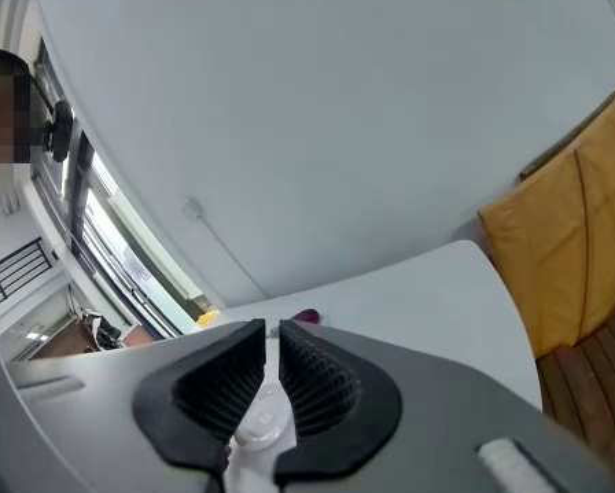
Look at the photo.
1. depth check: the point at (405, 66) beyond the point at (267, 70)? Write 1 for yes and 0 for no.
0
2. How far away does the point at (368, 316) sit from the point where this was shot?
18.2 inches
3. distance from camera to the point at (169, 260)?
66.3 inches
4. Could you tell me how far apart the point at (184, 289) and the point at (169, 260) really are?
13.2 inches
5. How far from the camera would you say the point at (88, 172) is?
50.9 inches
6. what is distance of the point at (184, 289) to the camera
72.0 inches
